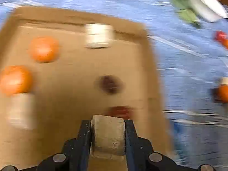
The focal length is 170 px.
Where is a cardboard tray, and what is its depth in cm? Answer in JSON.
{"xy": [144, 71], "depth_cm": 23.6}
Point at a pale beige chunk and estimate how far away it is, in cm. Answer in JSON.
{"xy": [108, 138], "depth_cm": 10.5}
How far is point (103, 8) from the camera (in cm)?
29.3
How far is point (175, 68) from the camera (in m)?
0.258
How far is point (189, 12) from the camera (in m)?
0.390
